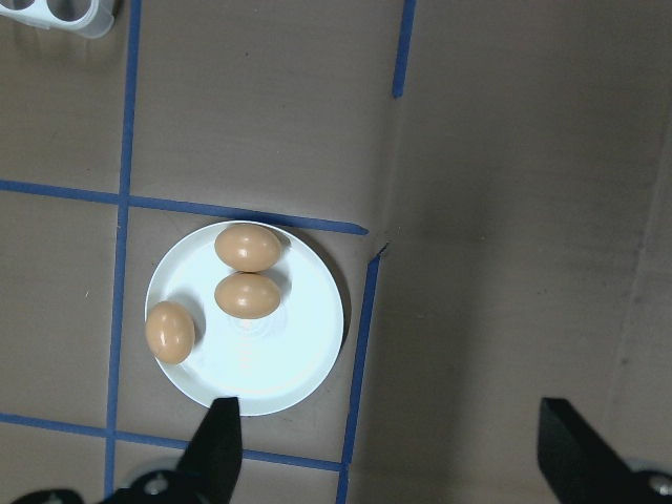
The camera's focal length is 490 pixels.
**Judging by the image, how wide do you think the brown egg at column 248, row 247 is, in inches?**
About 2.2 inches.

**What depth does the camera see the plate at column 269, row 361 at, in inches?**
I'd estimate 17.9 inches.

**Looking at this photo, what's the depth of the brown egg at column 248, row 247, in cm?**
Roughly 41.0 centimeters from the viewpoint.

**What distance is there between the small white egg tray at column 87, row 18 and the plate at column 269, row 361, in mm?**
About 332 millimeters apart.

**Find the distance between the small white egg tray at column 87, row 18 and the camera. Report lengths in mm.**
Estimated at 399 millimeters.

